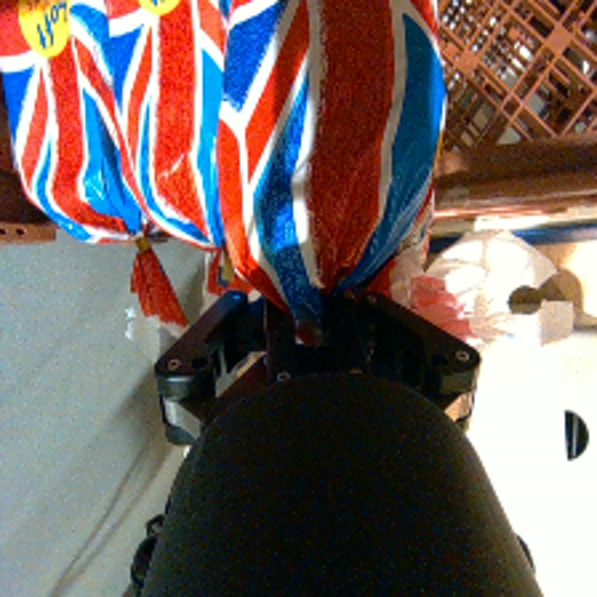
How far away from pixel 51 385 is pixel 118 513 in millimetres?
257

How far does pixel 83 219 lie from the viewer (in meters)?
0.265

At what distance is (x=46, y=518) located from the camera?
1.431ft

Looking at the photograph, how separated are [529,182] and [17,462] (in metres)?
0.518

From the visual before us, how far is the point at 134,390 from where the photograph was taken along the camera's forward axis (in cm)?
58.5

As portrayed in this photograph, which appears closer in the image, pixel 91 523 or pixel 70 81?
pixel 70 81

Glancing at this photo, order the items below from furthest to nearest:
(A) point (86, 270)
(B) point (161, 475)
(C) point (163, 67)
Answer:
(B) point (161, 475) > (A) point (86, 270) > (C) point (163, 67)

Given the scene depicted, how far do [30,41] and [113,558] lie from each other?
579 millimetres

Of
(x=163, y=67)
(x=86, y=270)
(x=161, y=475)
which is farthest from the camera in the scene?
(x=161, y=475)

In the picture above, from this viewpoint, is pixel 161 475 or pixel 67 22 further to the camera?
pixel 161 475

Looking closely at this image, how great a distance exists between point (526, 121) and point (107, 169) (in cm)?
30.2

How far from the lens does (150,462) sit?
0.669 m

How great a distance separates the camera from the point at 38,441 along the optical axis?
40.6 centimetres

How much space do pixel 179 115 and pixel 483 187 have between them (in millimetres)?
214

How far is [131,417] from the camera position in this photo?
58.8cm

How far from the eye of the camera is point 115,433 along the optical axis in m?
0.550

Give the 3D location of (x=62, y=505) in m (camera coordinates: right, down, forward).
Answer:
(-0.296, 0.200, 0.460)

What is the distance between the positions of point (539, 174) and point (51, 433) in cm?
52.2

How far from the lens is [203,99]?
210 mm

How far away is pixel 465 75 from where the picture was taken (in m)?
0.277

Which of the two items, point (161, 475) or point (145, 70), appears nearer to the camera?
point (145, 70)

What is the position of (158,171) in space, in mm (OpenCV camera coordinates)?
(-81, -55, 217)

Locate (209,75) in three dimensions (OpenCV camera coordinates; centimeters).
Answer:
(-4.9, -9.6, 21.0)
